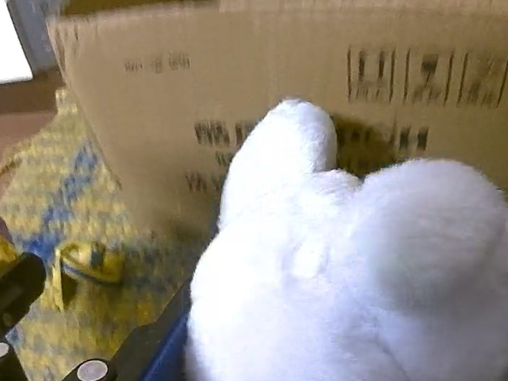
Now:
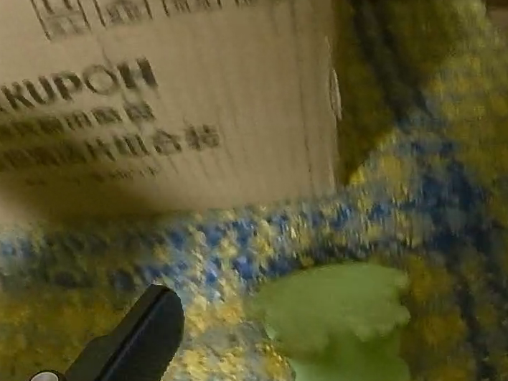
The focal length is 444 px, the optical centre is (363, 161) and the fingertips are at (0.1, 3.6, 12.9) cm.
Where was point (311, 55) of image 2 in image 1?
out of view
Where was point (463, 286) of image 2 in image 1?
out of view
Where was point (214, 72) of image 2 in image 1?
[473, 149]
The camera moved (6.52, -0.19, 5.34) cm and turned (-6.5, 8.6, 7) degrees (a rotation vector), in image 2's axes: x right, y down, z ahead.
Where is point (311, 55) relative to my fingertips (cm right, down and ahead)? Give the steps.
In image 1: out of view, so can't triangulate
Depth by eye ≈ 13.8 cm
Right of the camera = (x − centre x) × depth / focal length = (311 − 363) × 13.8 / 444 = -1.6 cm
Down from the camera = (y − centre y) × depth / focal length = (55 − 161) × 13.8 / 444 = -3.3 cm
From the fingertips = (right, down, depth) − fingertips = (-1.6, -3.3, 13.8) − (0.1, 3.6, 12.9) = (-1.7, -6.9, 0.9) cm
Between the fingers? no
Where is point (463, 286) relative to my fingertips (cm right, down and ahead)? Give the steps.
In image 1: out of view, so can't triangulate
Depth by eye ≈ 17.6 cm
Right of the camera ≈ 4.1 cm
Down from the camera ≈ 5.2 cm
From the fingertips = (right, down, depth) − fingertips = (4.1, 5.2, 17.6) − (0.1, 3.6, 12.9) = (4.0, 1.6, 4.7) cm
Between the fingers? no
